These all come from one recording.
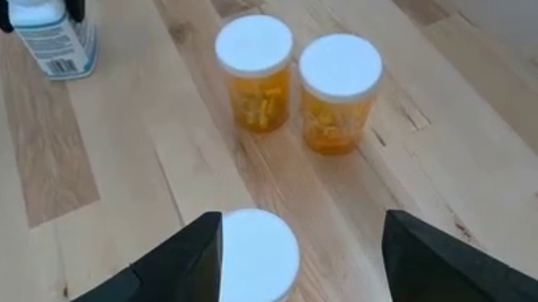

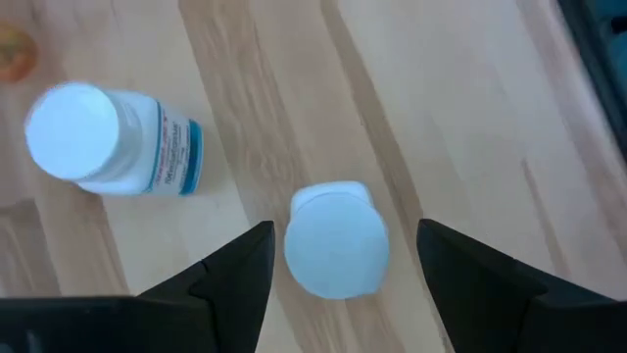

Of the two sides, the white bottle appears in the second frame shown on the left.
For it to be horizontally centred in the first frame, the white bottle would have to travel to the right.
